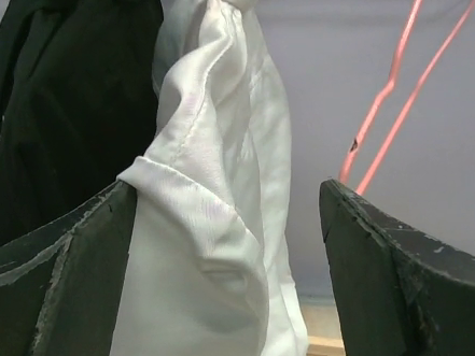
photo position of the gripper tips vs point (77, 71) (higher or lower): Lower.
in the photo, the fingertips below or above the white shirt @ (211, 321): Above.
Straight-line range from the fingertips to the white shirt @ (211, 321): 5 cm.
